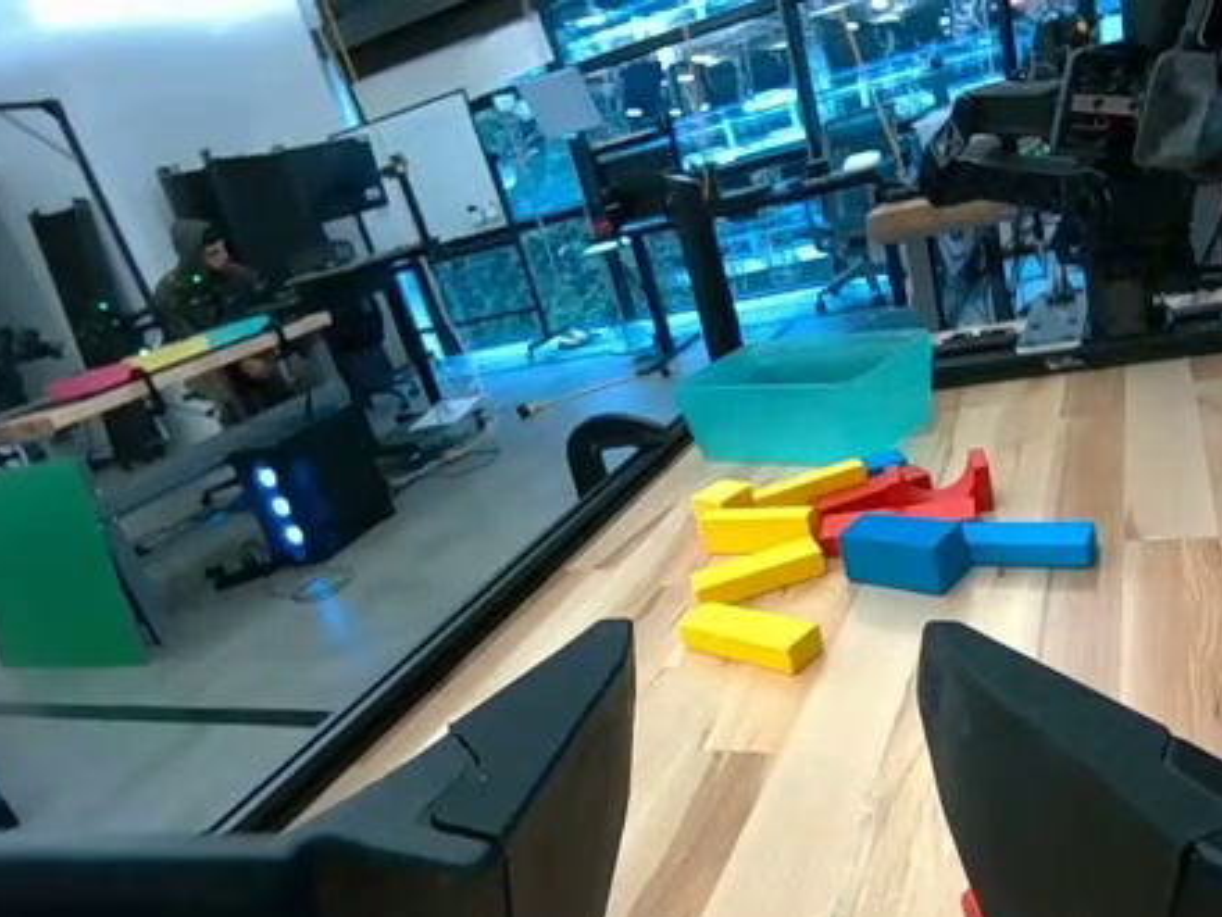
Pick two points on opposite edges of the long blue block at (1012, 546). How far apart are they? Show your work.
Physical size ≈ 6.2 cm
Opposite edges: (967, 546), (1095, 546)
Apparent size = 1095 - 967 = 128 px
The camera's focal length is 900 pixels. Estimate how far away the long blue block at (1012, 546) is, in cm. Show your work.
Depth = focal length · physical size / apparent size = 900 · 6.2 / 128 = 43.6 cm
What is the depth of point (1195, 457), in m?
0.532
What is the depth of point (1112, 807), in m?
0.066
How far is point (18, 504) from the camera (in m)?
2.839
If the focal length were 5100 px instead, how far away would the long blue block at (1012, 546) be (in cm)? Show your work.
Depth = focal length · physical size / apparent size = 5100 · 6.2 / 128 = 247.0 cm
